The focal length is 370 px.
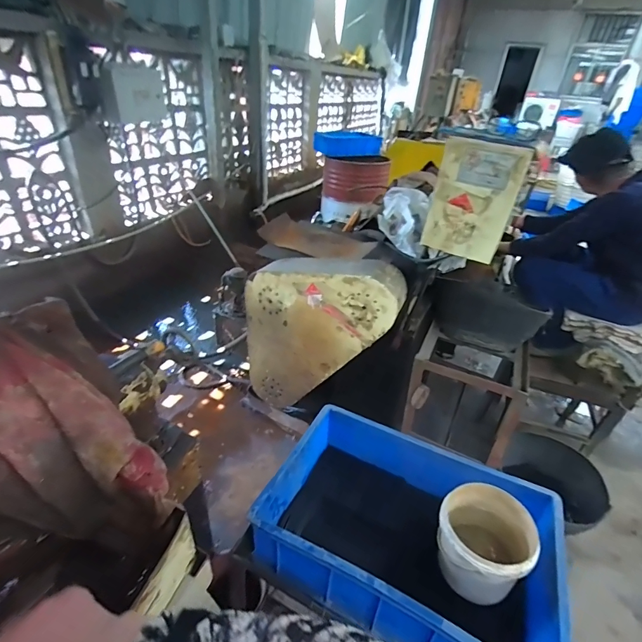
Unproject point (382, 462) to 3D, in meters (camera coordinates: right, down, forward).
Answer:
(0.146, 0.337, 0.895)

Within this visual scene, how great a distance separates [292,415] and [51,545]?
1264 mm

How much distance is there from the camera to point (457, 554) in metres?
0.642

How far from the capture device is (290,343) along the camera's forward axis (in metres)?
1.530

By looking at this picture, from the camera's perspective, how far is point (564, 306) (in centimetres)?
159.5

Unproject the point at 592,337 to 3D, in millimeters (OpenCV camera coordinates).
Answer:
(1036, 61, 1444)

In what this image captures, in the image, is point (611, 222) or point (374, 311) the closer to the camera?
point (374, 311)

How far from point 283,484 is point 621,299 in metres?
1.506

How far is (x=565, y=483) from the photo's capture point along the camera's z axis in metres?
1.571

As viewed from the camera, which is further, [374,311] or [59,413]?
[374,311]

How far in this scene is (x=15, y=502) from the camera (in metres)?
0.518

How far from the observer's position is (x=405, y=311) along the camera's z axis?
4.462 ft

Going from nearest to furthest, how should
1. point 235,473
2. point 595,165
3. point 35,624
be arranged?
1. point 35,624
2. point 595,165
3. point 235,473

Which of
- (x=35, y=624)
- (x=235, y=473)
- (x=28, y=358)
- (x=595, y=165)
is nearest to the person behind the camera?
(x=35, y=624)

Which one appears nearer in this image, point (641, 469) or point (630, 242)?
point (630, 242)

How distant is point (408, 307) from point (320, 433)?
63.9cm

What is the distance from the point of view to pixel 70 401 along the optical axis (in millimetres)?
585

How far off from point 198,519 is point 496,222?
114.8 cm

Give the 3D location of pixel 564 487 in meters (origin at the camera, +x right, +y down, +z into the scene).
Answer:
(1.015, 0.693, 1.569)

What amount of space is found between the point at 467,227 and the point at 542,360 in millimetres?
916

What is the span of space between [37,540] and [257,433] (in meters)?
1.270

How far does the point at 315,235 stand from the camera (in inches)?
64.28

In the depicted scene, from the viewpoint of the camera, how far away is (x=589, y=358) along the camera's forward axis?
141.4cm
